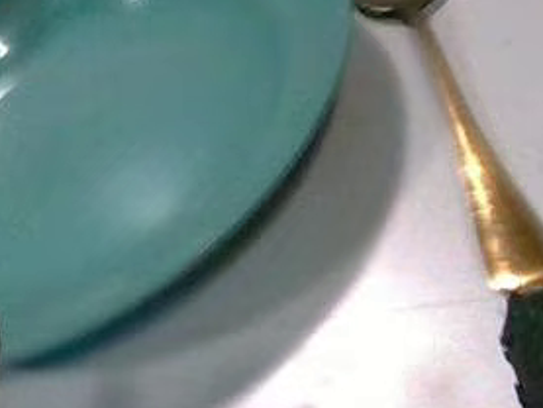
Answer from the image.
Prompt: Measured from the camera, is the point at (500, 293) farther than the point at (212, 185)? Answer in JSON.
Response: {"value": false}

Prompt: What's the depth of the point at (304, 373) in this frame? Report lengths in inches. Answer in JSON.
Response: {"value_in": 8.8}

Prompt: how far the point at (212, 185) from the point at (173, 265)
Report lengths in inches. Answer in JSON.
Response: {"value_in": 2.0}

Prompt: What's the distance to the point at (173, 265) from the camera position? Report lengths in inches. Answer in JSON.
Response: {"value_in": 8.9}

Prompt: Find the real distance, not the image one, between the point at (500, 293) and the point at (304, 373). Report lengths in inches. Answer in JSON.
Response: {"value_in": 2.2}

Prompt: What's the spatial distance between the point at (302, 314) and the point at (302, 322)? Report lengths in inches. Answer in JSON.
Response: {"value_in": 0.1}

